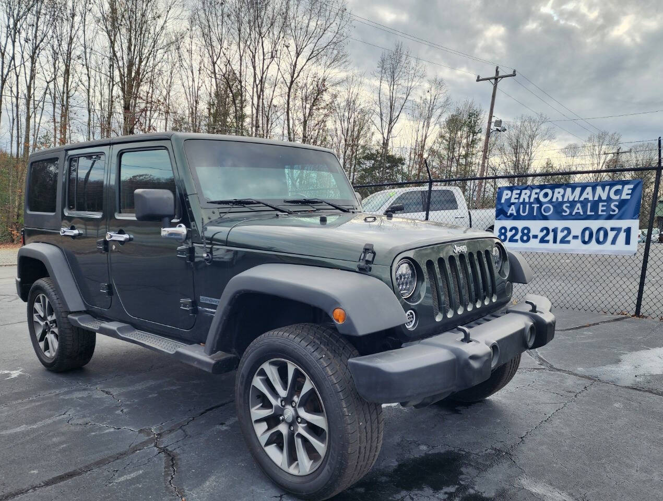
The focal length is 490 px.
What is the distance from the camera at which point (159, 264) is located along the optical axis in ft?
10.9

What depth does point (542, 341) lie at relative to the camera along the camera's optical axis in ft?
9.78

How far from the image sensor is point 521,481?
8.78 ft

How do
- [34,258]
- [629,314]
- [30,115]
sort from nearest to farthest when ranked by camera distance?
[34,258] < [629,314] < [30,115]

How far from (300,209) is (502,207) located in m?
4.95

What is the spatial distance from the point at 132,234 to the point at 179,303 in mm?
703

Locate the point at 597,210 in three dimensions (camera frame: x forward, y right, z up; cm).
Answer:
(652, 356, 54)

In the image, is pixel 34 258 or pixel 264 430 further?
pixel 34 258

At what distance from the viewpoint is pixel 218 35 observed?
18172 mm

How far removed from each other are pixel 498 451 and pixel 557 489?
460 mm

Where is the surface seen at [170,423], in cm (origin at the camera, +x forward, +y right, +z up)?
(340, -112, -121)

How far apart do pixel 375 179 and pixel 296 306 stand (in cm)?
2447

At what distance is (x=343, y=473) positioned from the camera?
226 cm

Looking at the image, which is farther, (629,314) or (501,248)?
(629,314)

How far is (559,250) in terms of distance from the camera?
22.7ft

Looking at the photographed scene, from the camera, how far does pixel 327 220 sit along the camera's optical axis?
3.12 m

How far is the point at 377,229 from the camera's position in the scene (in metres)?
2.83

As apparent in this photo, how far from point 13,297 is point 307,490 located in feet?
26.0

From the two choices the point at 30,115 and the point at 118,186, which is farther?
the point at 30,115

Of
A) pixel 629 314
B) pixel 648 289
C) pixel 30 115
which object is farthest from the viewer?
pixel 30 115

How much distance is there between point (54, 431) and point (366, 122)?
998 inches

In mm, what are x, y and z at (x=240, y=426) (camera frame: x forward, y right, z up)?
(2686, -500, -973)

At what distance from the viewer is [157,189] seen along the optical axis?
308cm
